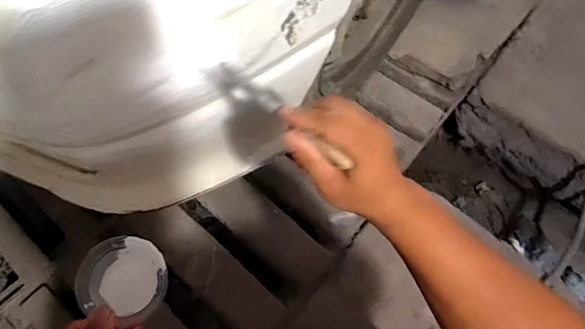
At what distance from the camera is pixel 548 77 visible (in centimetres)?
131.1

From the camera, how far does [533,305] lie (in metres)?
0.354

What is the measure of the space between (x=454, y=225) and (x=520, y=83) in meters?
1.061

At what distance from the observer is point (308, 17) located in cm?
46.7

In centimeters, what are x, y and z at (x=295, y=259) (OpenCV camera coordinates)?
(0.1, 21.0, 92.7)

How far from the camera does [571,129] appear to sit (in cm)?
125.7

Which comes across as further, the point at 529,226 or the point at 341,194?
the point at 529,226

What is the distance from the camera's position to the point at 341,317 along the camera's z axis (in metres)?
0.847

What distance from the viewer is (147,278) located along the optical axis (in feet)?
1.437

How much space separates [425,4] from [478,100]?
0.342m

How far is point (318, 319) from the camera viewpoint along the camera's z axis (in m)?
0.849

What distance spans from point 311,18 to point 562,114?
1084 mm

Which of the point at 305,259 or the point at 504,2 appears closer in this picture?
the point at 305,259

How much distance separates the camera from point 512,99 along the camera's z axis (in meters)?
1.263

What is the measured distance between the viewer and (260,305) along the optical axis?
855 mm

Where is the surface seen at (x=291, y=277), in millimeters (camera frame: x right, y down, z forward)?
(-6, 245, 910)

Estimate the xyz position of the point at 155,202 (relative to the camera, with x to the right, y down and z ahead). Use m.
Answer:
(-0.212, 0.059, 0.619)

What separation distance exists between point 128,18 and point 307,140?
0.560 ft

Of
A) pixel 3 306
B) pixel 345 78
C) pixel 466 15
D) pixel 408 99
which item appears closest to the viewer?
pixel 3 306

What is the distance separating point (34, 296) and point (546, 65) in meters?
1.493

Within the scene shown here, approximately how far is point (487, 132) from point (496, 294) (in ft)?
3.516

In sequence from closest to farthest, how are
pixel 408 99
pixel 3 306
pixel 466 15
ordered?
1. pixel 3 306
2. pixel 408 99
3. pixel 466 15
